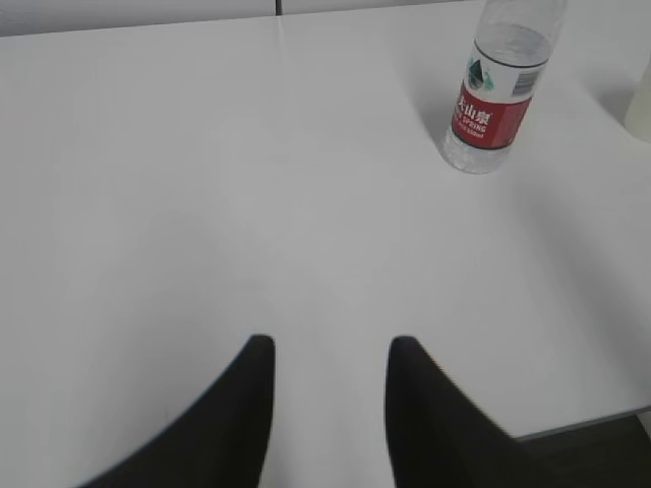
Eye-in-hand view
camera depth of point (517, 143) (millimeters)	500
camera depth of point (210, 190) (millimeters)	449
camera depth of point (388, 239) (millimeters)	418
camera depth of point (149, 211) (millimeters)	430
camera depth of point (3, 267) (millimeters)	390
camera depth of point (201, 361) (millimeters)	344
